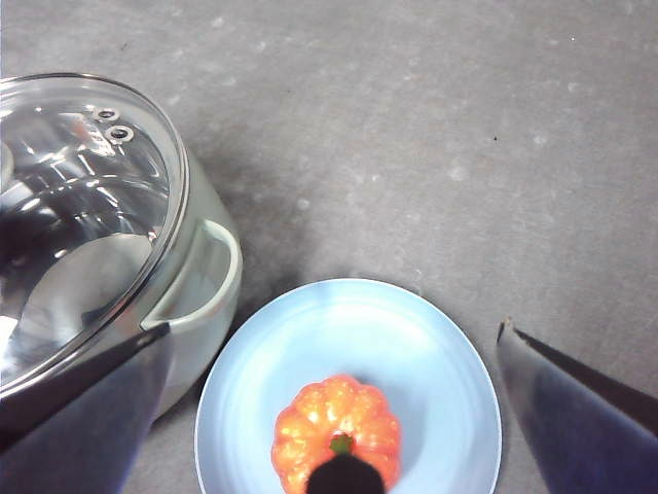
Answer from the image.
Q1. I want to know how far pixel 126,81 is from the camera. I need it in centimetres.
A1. approx. 53.1 cm

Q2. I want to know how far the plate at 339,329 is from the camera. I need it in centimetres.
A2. approx. 35.9 cm

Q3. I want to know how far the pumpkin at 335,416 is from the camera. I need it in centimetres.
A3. approx. 27.4 cm

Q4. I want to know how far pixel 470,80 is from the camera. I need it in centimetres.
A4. approx. 48.7 cm

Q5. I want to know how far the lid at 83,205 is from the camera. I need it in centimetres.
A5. approx. 37.9 cm

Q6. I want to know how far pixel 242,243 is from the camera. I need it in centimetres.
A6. approx. 40.8 cm

